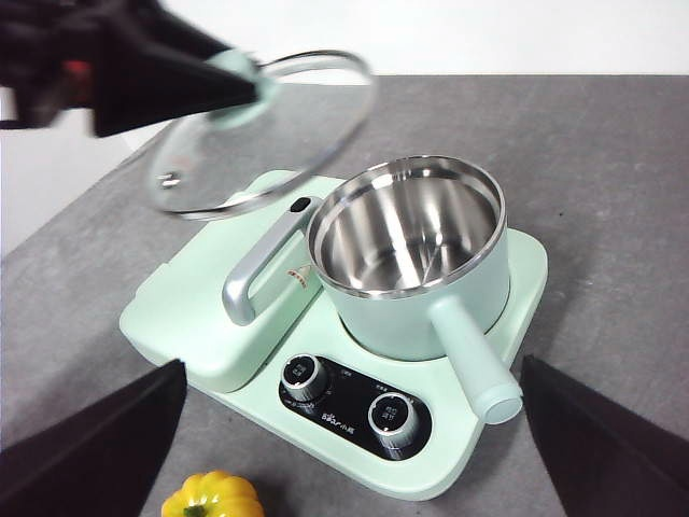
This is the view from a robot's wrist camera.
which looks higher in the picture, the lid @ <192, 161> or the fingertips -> the lid @ <192, 161>
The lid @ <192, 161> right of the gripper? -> no
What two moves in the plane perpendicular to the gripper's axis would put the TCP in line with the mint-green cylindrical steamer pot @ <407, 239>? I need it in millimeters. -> 49 mm to the right; 73 mm down
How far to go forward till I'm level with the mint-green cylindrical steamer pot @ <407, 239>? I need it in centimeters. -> roughly 31.3 cm
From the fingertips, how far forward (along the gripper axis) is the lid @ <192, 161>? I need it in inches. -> roughly 8.7 in
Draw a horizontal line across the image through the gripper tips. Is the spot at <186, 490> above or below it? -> below
